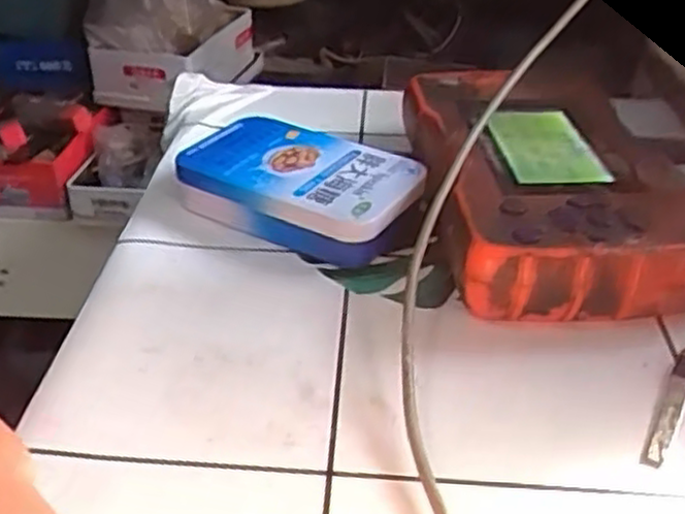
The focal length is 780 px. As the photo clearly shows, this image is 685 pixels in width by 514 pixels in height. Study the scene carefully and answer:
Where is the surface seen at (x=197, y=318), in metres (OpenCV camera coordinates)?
(-0.055, 0.023, 0.295)

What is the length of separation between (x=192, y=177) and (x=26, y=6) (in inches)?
17.99

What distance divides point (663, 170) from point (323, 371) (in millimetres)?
162

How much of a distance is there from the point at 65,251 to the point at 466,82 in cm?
37.7

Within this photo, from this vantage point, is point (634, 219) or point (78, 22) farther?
point (78, 22)

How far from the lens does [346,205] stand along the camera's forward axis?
1.055 feet

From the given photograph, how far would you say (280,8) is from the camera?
2.924ft

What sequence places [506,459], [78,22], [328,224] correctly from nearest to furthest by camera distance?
[506,459] → [328,224] → [78,22]

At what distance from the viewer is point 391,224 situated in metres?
0.323

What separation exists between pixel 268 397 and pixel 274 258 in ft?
0.279

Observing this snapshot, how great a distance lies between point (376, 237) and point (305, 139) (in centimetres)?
7.2

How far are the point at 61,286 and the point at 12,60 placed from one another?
21.5 cm

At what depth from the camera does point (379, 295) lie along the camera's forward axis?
311 millimetres

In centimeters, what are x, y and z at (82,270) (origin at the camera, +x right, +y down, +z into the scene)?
(-21.5, 1.1, 63.8)

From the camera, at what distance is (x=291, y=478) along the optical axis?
0.776 feet

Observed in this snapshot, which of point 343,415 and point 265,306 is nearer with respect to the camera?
point 343,415

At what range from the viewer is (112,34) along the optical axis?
2.150ft

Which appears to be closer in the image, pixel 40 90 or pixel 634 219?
pixel 634 219

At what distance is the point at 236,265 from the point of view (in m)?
0.327

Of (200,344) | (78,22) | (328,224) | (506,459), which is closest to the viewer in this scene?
(506,459)

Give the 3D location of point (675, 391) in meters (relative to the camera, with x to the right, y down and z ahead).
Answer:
(0.110, 0.045, 0.265)

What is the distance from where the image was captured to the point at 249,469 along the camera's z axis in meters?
0.237

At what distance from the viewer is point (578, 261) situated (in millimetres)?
275
